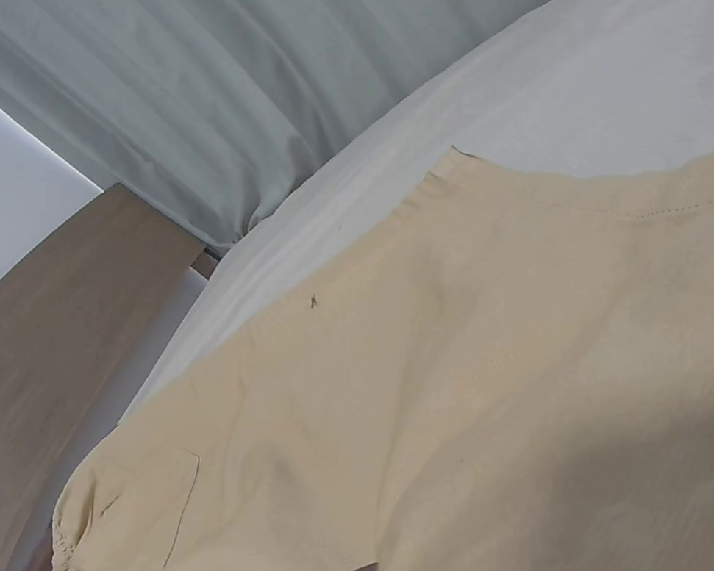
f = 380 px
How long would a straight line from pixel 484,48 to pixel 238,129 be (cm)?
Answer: Somewhere around 70.8cm.
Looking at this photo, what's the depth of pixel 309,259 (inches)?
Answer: Close to 16.4in.
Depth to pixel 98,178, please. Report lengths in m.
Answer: Estimated at 1.194m.
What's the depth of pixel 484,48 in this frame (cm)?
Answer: It's 72.2cm away.
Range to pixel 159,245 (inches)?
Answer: Depth: 47.1in.
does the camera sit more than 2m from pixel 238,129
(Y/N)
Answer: N
